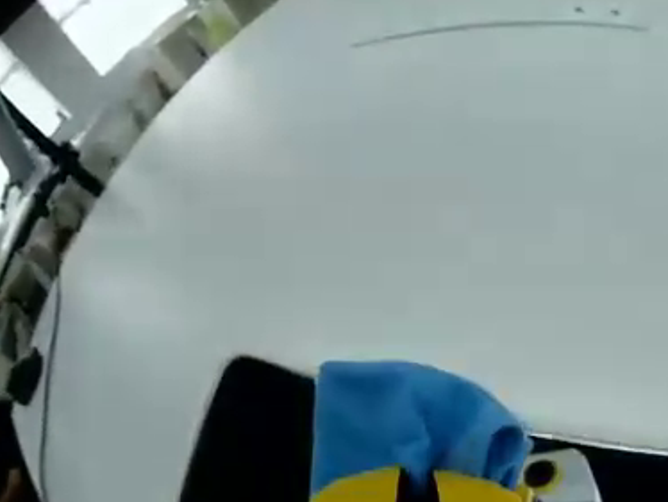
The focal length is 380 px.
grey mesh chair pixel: Not in the image
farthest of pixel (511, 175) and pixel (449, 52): pixel (449, 52)
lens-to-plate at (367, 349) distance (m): No plate in view
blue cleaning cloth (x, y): (408, 420)
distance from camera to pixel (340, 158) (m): 0.254
